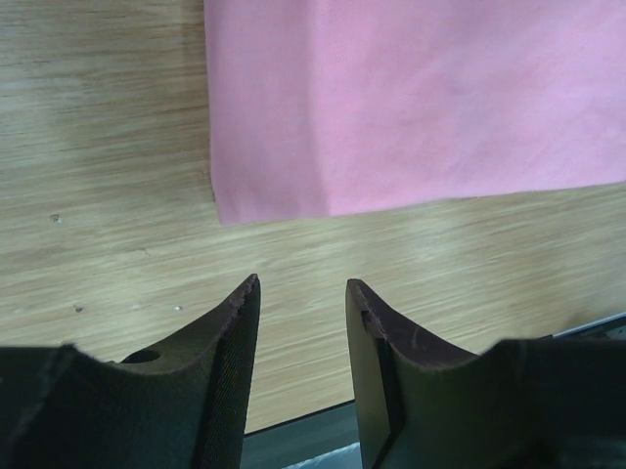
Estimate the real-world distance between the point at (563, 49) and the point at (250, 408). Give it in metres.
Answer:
0.309
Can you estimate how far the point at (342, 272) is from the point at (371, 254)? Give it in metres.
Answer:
0.020
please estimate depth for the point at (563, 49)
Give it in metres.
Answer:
0.154
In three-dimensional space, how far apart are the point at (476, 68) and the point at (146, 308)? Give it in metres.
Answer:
0.187
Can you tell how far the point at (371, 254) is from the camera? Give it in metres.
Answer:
0.225
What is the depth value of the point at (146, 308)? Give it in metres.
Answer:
0.196
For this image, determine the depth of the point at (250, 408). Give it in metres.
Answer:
0.312
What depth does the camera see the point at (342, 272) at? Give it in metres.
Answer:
0.228
